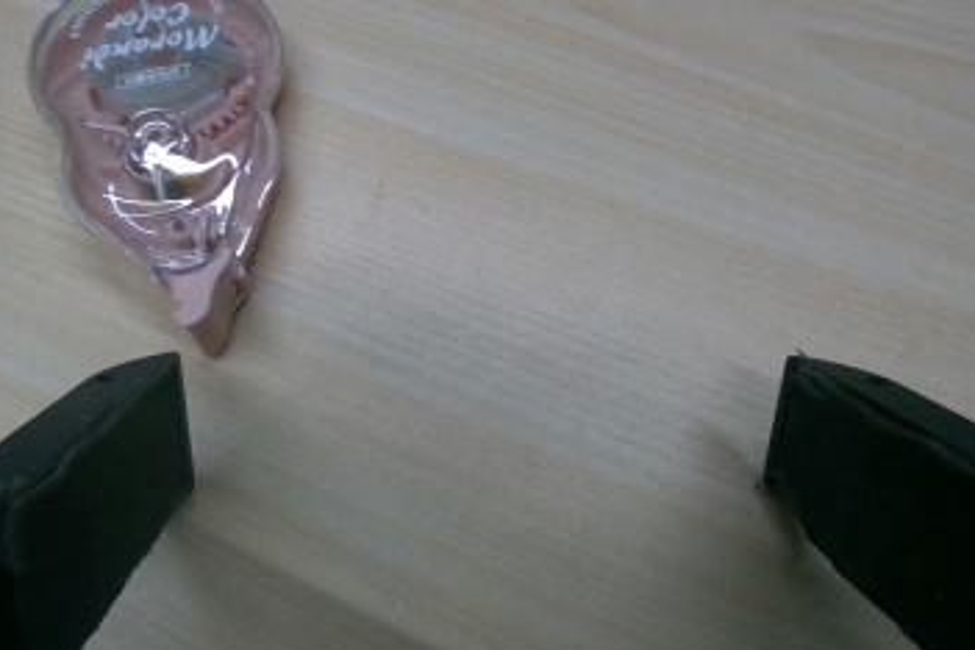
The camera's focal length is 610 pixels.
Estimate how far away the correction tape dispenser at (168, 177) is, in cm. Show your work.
Physical span ≈ 3.8 cm
Opposite edges: (65, 177), (276, 177)
Span in the image = 276 − 65 = 211 px
Depth = focal length × physical span / span in the image = 610 × 3.8 / 211 = 11.0 cm
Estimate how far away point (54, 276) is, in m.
0.116
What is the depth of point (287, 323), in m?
0.111
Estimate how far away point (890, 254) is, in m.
0.118
